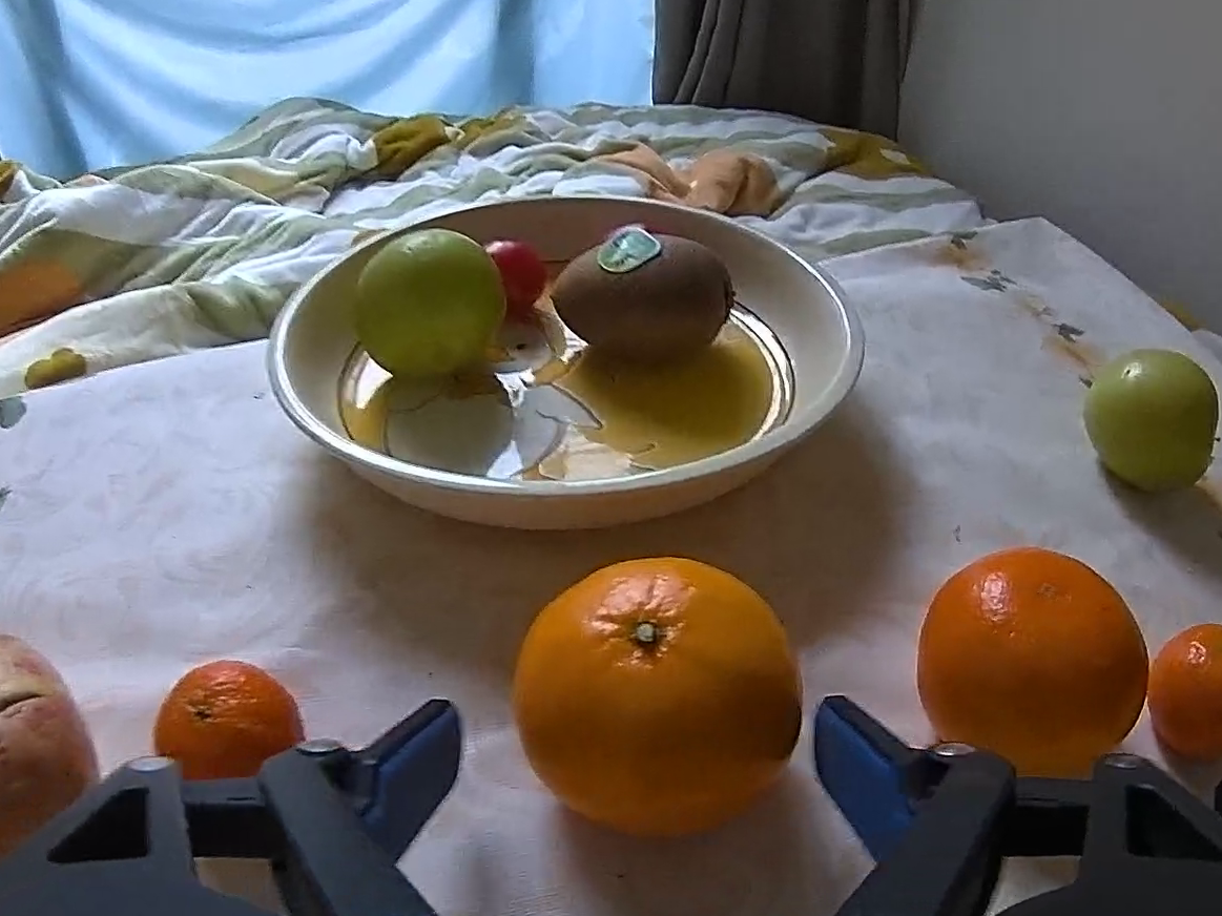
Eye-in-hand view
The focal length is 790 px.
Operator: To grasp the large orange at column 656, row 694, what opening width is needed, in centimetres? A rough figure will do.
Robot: About 5 centimetres
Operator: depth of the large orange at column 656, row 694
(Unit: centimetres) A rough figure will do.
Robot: About 14 centimetres
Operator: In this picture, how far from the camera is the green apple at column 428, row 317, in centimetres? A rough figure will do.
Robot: About 24 centimetres
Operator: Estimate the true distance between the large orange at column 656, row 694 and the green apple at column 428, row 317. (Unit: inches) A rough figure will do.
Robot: About 6 inches
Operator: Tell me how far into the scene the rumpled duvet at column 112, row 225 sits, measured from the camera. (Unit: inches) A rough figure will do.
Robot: About 26 inches
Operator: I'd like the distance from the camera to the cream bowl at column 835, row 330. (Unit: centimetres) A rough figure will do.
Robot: About 25 centimetres
